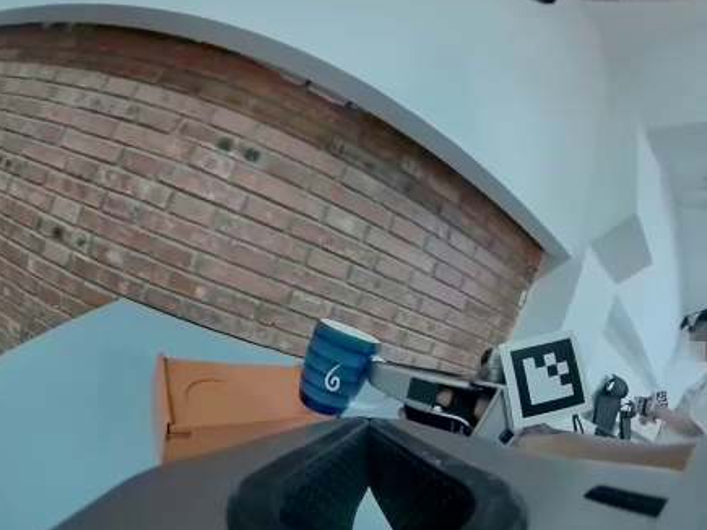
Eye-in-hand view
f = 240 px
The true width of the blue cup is 6.3cm.
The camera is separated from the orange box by 23.7cm.
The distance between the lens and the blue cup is 23.5cm.
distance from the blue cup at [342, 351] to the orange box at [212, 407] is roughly 16.2cm
